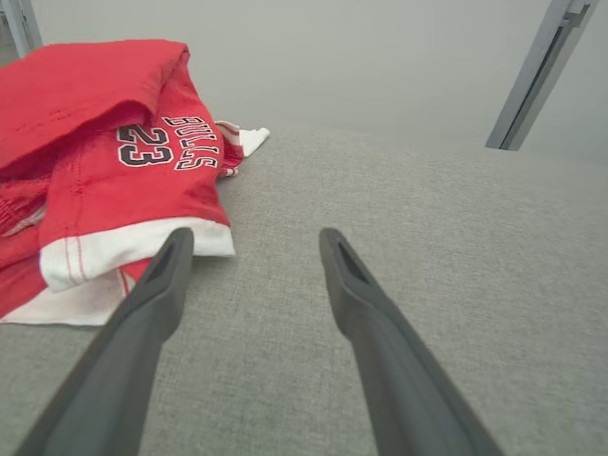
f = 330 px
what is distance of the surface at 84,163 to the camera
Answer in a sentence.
The surface at 84,163 is at a depth of 17.3 cm.
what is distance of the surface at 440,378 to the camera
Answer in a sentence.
The surface at 440,378 is at a depth of 6.5 cm.
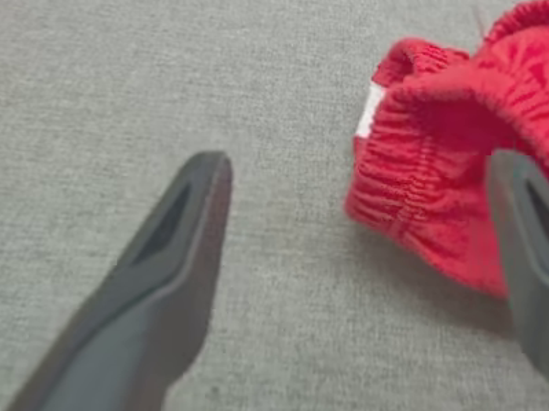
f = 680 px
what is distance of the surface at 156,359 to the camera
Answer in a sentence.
The surface at 156,359 is at a depth of 7.9 cm.
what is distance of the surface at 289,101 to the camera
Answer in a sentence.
The surface at 289,101 is at a depth of 23.1 cm.
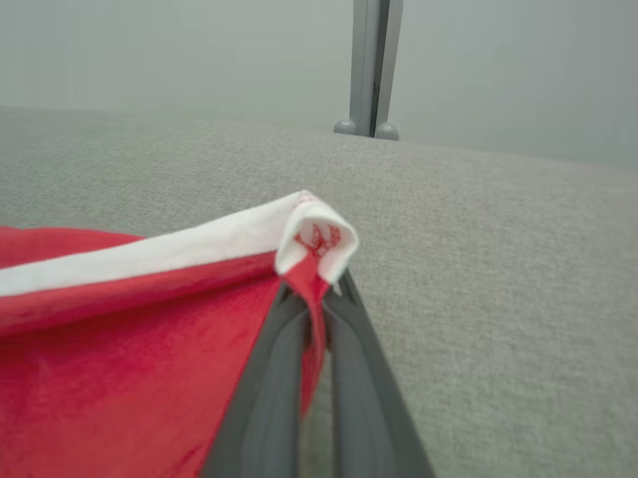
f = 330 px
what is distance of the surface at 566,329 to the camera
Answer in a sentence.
The surface at 566,329 is at a depth of 12.7 cm.
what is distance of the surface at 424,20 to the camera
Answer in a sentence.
The surface at 424,20 is at a depth of 42.5 cm.
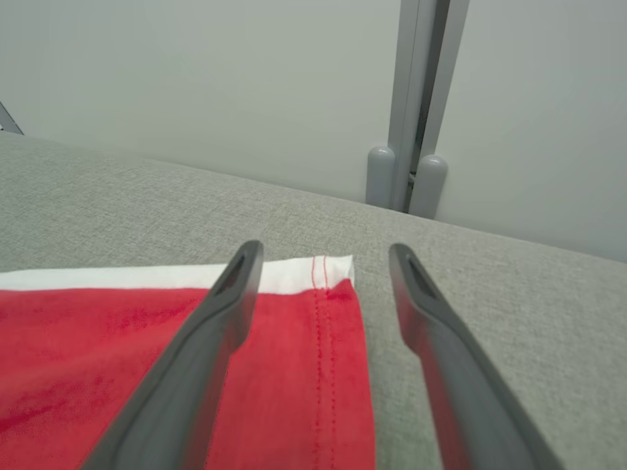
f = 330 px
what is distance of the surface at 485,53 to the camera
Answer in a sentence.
The surface at 485,53 is at a depth of 32.4 cm.
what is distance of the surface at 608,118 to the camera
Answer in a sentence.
The surface at 608,118 is at a depth of 31.2 cm.
